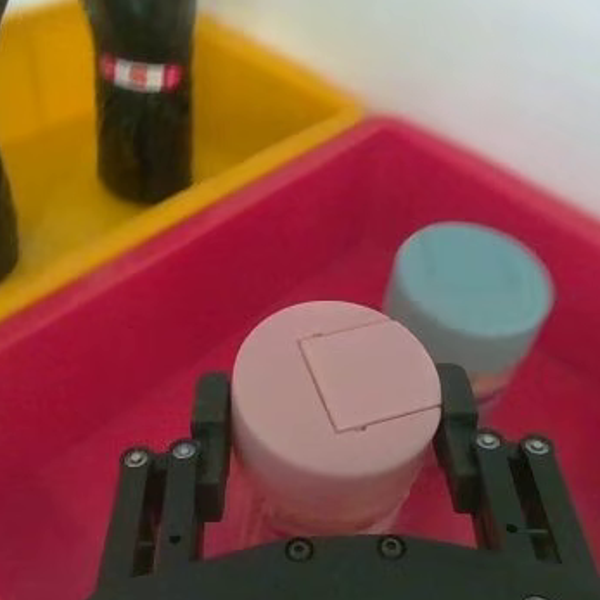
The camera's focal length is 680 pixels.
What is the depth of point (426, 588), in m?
0.100
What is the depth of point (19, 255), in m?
0.308
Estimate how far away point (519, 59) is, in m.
0.269
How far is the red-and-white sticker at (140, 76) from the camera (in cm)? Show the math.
Physical size ≈ 3.4 cm
Edges: (101, 71), (179, 81)
Size in pixels = √((179 − 101)² + (81 − 71)²) = 79 px
Depth = focal length × physical size ÷ size in pixels = 680 × 3.4 ÷ 79 = 29.3 cm
